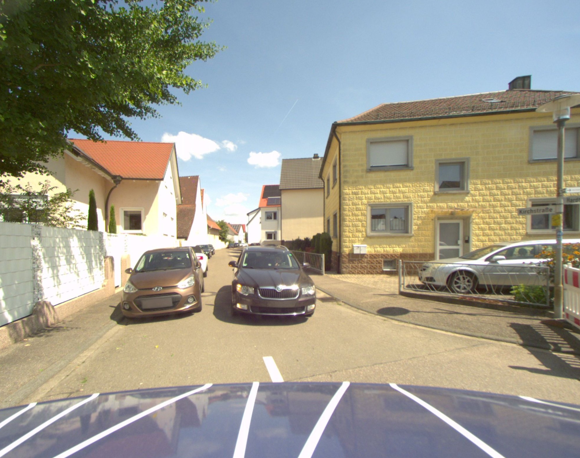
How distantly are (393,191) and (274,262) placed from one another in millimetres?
7548

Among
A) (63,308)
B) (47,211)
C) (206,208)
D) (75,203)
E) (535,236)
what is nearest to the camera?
(63,308)

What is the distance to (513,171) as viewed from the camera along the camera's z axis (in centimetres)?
1227

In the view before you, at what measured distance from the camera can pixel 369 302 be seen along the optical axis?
7.72m

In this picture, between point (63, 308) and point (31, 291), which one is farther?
point (63, 308)

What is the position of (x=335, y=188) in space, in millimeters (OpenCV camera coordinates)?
(2294, -2111, 15037)

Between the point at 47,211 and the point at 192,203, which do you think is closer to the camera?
the point at 47,211

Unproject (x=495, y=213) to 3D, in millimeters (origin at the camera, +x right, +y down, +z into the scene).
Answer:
(8253, -581, 12248)

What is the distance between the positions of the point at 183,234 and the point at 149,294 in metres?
22.6

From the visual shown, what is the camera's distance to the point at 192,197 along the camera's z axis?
33.4 m

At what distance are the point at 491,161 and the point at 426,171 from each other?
8.03ft

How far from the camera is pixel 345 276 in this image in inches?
482

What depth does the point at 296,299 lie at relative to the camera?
507 cm

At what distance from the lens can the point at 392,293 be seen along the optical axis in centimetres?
886

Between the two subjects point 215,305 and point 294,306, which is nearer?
point 294,306

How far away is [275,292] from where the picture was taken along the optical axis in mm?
4973

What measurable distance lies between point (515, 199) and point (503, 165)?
1.49 metres

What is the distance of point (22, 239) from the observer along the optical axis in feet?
13.2

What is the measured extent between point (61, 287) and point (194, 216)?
2552 cm

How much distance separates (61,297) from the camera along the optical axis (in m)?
5.13

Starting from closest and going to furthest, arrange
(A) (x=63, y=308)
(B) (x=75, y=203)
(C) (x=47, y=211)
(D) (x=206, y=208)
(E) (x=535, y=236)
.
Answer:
(A) (x=63, y=308), (C) (x=47, y=211), (B) (x=75, y=203), (E) (x=535, y=236), (D) (x=206, y=208)

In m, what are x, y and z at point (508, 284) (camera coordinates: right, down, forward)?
(5.63, 1.49, 7.71)

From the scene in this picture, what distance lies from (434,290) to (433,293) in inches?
17.9
